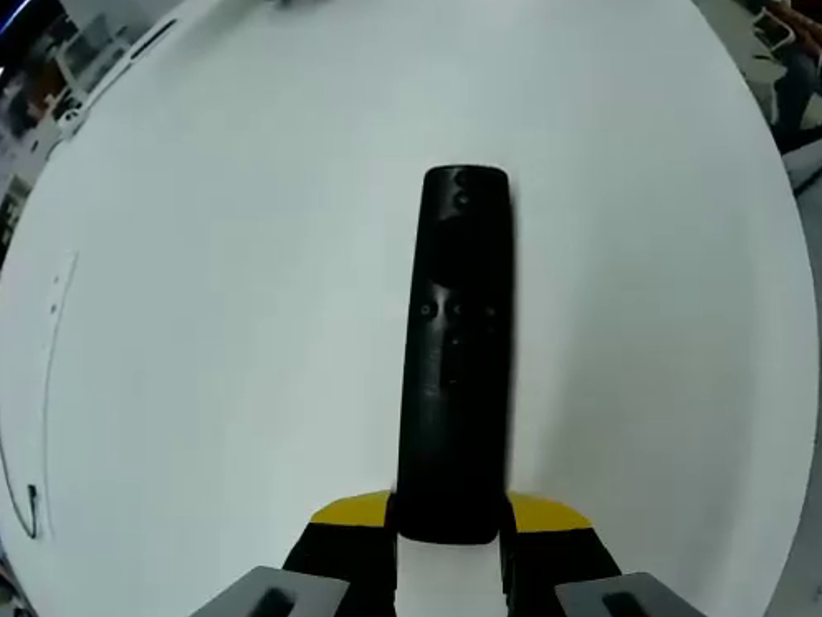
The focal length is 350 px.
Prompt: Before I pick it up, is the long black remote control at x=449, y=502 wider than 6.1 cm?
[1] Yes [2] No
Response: [2] No

